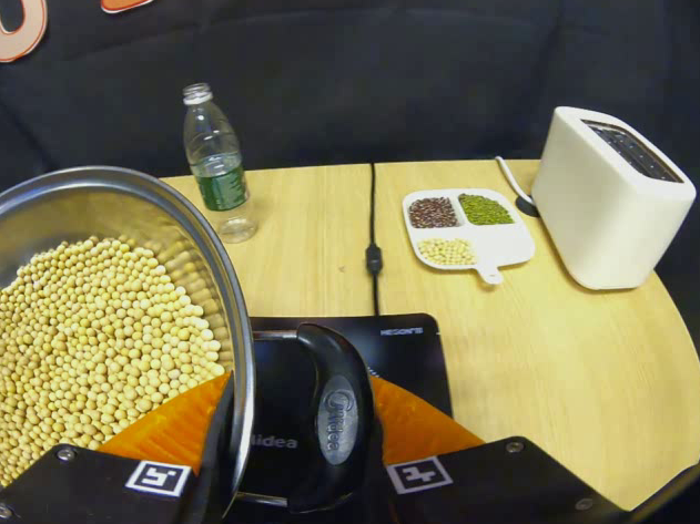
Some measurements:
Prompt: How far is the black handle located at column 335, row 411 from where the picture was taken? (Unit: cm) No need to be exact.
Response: About 11 centimetres from the camera.

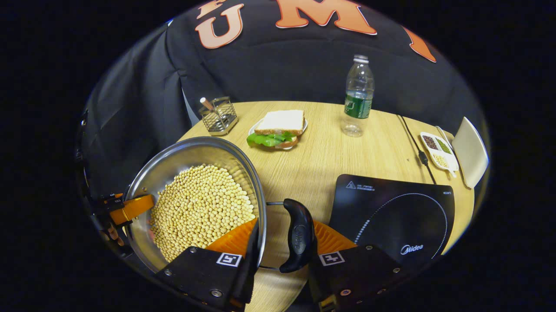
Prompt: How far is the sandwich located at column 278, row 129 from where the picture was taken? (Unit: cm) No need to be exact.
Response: About 28 centimetres from the camera.

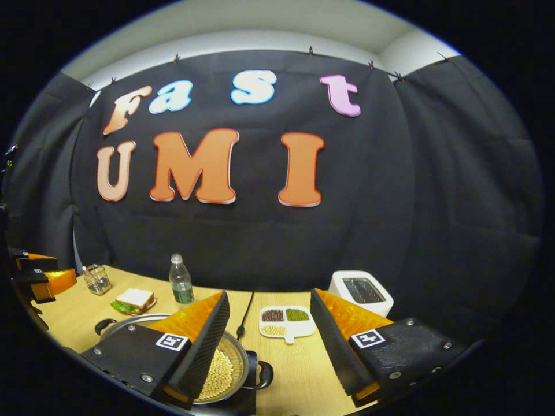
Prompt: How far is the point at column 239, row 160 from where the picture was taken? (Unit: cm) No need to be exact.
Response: About 56 centimetres from the camera.

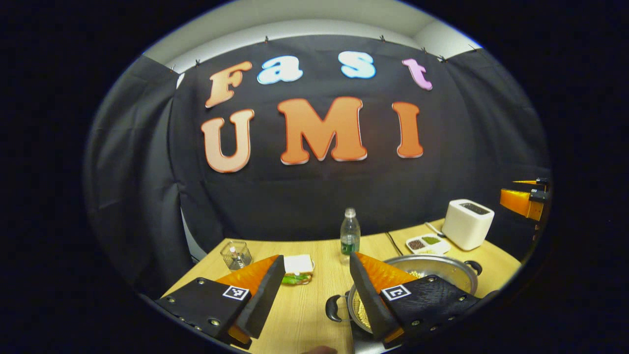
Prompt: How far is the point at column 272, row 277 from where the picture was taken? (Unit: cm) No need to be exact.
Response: About 10 centimetres from the camera.

